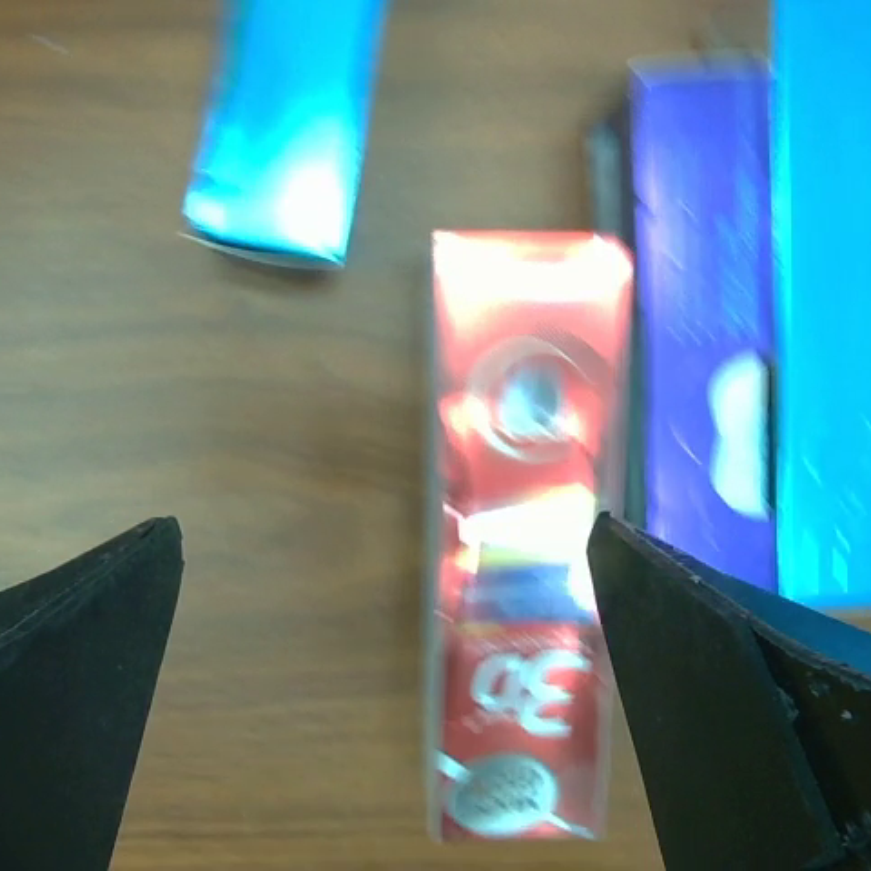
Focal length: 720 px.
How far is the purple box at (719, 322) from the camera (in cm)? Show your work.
Real size: about 3.9 cm
Edges: (643, 324), (772, 322)
Size in pixels = sqrt((772 - 643)^2 + (324 - 322)^2) = 129 px
Distance = focal length * real size / size in pixels = 720 * 3.9 / 129 = 21.8 cm
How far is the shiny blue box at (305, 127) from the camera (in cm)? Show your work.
Real size: about 4.2 cm
Edges: (210, 109), (363, 138)
Size in pixels = sqrt((363 - 210)^2 + (138 - 109)^2) = 156 px
Distance = focal length * real size / size in pixels = 720 * 4.2 / 156 = 19.4 cm
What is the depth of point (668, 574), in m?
0.112
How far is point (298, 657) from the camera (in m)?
0.265
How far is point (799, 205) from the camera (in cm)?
20.3
